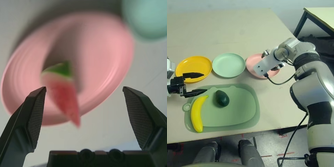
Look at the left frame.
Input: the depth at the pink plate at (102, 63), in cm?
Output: About 22.1 cm
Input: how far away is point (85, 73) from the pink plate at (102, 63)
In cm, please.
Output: About 3.3 cm
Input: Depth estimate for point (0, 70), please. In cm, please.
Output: About 15.8 cm
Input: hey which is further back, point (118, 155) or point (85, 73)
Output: Point (85, 73)
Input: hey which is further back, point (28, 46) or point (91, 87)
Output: Point (91, 87)
